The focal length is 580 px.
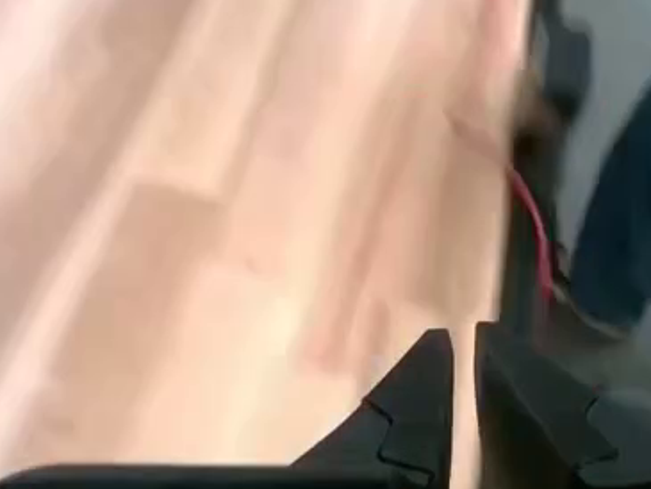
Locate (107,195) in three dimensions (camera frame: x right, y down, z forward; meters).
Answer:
(-0.104, -0.024, 0.297)

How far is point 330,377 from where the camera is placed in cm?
25.1

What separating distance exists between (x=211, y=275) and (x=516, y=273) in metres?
0.143

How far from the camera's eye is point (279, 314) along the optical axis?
10.42 inches

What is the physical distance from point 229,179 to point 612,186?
479 mm

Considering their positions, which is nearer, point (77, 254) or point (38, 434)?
point (38, 434)

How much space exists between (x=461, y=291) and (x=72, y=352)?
0.172 meters

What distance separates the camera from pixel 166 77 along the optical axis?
330 mm

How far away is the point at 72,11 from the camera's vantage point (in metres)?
0.354

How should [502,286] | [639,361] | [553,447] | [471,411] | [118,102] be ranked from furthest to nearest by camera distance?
[639,361] → [118,102] → [502,286] → [471,411] → [553,447]

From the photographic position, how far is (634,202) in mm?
575

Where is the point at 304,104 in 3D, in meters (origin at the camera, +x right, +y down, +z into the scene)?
(-0.010, -0.076, 0.318)

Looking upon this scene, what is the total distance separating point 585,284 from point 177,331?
0.708 metres

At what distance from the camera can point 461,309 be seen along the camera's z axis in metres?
0.261

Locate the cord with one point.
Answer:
(544, 259)

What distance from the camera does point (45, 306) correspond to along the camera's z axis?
0.273 meters

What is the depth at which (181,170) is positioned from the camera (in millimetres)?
302

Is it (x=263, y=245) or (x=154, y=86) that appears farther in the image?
(x=154, y=86)
